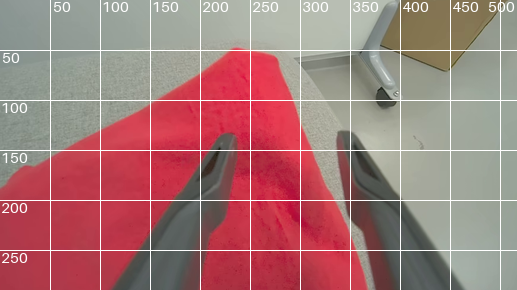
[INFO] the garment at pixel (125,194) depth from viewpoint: 0.184 meters
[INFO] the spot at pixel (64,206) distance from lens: 0.177 meters
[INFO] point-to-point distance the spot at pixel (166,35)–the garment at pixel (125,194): 0.527 meters
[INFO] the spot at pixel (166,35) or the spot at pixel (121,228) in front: The spot at pixel (121,228)
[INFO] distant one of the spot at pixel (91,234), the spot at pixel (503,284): The spot at pixel (503,284)
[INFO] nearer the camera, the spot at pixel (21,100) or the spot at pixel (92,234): The spot at pixel (92,234)
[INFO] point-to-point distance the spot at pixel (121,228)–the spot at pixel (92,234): 0.016 meters
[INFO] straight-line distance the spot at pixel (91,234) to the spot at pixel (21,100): 0.173 meters
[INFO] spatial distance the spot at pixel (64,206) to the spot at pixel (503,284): 0.736 meters
